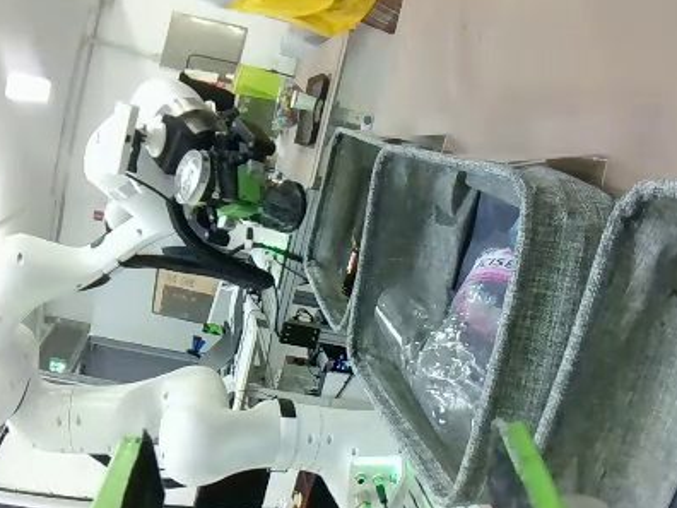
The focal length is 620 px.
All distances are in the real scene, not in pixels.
The point at (x=580, y=98) and the point at (x=310, y=166) sit about 1.89 m from each other.
Comparing the point at (x=530, y=303) with the point at (x=132, y=298), the nearer to the camera is the point at (x=530, y=303).
In this image, the depth of the point at (x=310, y=166) is roughly 2.32 m.
The distance between the lens and the point at (x=262, y=360) is 2.61 m.
The distance between the lens and the point at (x=580, y=98) is 0.46 m.
The point at (x=105, y=310) has a depth from the camera of 5.44 m.
